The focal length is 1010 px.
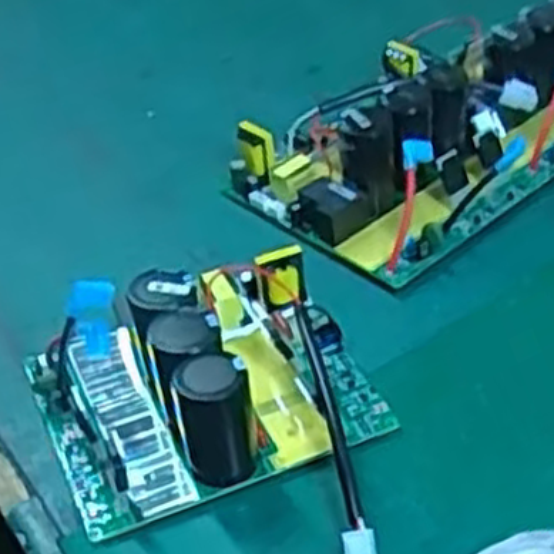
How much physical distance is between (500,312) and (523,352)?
3.0 cm

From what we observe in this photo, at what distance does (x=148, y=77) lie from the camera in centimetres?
70.6

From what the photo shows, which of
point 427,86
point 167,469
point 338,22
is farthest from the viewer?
point 338,22

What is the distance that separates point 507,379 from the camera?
455 mm

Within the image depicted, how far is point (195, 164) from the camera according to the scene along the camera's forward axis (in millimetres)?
614

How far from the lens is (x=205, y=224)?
581 millimetres

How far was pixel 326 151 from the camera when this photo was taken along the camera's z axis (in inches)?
23.64

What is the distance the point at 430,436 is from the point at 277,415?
69 millimetres

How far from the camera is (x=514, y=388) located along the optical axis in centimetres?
45.2

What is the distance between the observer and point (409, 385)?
459 mm

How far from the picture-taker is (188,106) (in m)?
0.657

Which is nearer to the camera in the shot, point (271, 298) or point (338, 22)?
point (271, 298)

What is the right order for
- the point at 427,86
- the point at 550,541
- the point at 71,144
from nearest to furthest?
the point at 550,541 < the point at 427,86 < the point at 71,144

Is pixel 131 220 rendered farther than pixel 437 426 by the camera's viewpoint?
Yes

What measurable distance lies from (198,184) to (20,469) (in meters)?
0.219

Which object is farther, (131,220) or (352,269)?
(131,220)

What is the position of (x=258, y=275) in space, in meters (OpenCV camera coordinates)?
(-0.009, 0.000, 0.490)

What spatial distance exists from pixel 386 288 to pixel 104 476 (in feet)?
0.573

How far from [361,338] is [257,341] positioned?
50mm

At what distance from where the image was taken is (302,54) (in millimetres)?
715

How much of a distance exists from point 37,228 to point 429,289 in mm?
228

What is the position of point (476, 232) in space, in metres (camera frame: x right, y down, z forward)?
(0.108, -0.024, 0.542)

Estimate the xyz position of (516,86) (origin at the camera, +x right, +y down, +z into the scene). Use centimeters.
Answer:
(14.1, -11.2, 59.6)
